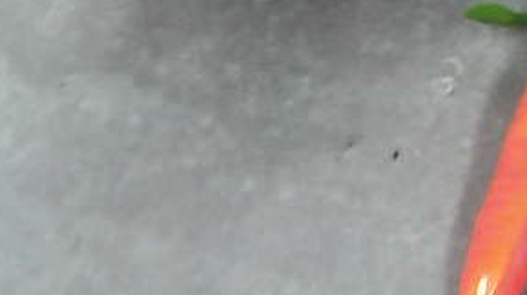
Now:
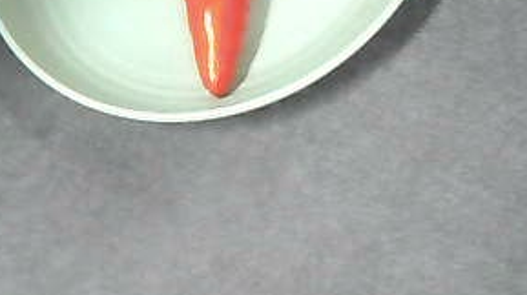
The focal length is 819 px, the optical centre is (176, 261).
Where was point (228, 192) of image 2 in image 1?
out of view
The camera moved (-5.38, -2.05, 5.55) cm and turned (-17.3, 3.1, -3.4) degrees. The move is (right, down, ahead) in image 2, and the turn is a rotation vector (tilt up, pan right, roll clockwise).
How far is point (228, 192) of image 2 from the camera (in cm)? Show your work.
Same point in image 1: out of view, so can't triangulate
Estimated depth ≈ 33.5 cm
